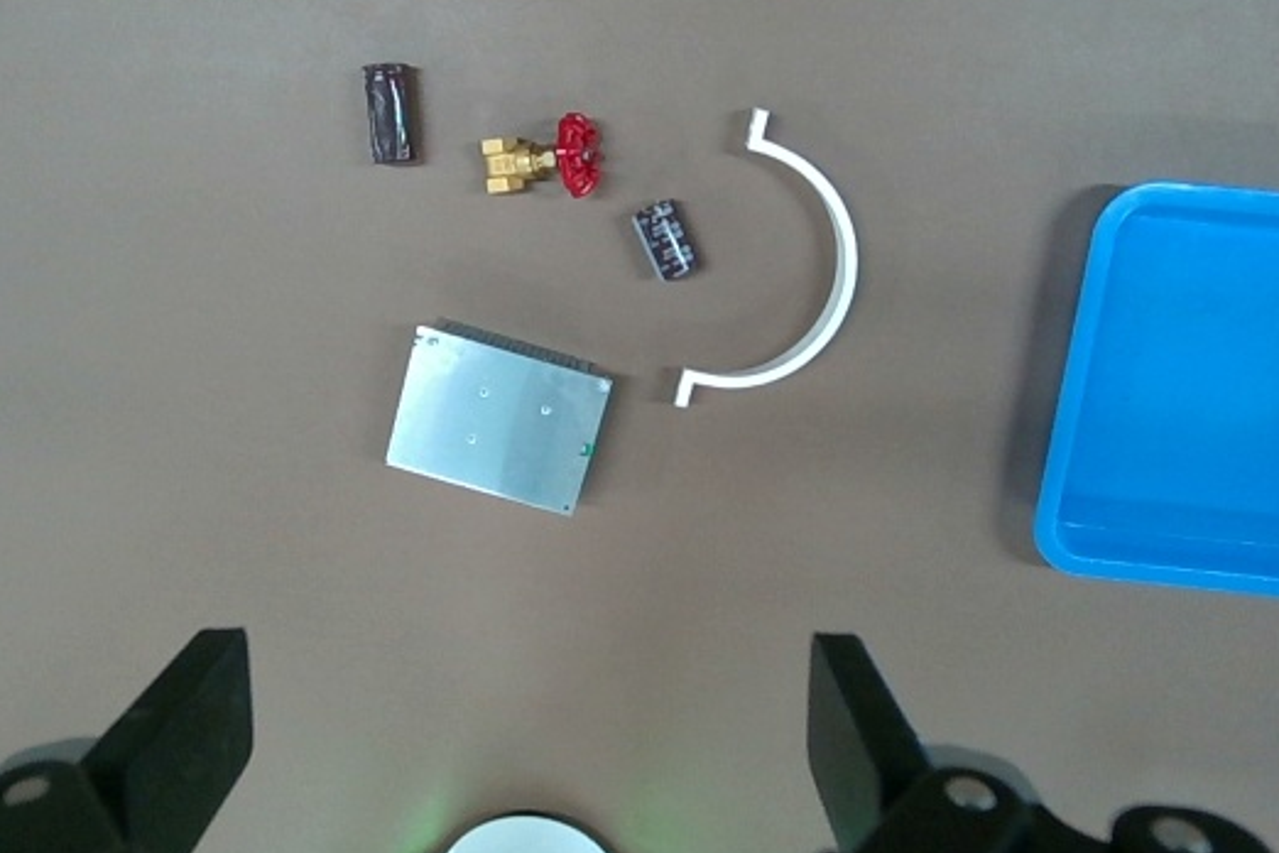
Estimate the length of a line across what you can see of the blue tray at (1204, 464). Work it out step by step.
Actual size: about 26.2 cm
Edge pixels: (1197, 584), (1238, 189)
Size in the image = sqrt((1238 - 1197)^2 + (584 - 189)^2) = 397 px
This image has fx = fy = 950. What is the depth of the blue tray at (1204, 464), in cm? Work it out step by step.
Depth = focal length * actual size / size in the image = 950 * 26.2 / 397 = 62.7 cm
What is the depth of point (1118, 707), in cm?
68.6
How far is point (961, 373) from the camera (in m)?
0.64
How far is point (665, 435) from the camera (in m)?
0.66
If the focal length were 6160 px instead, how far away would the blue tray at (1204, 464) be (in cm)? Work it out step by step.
Depth = focal length * actual size / size in the image = 6160 * 26.2 / 397 = 406.5 cm
